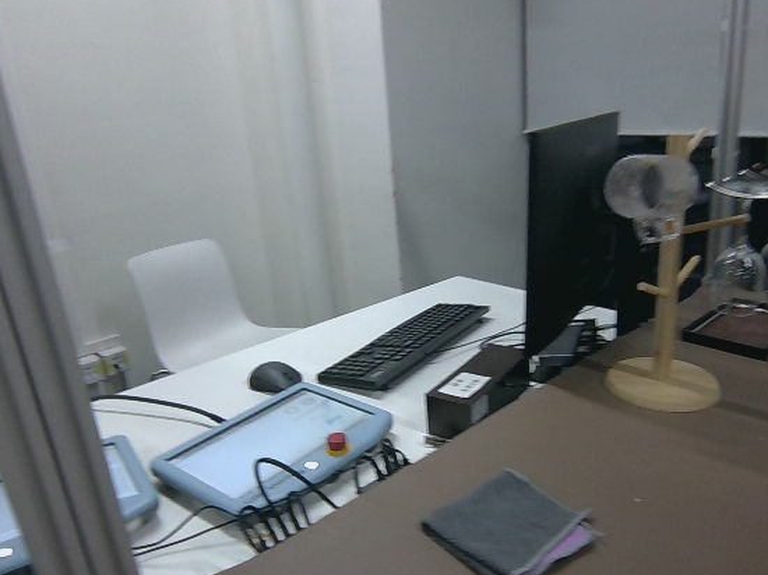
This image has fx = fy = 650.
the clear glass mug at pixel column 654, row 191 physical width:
10.8 cm.
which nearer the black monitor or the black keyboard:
The black monitor.
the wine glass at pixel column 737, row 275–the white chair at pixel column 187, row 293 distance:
174.7 cm.
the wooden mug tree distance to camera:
88.5 cm.
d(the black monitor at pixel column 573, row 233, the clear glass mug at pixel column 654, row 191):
26.3 cm.
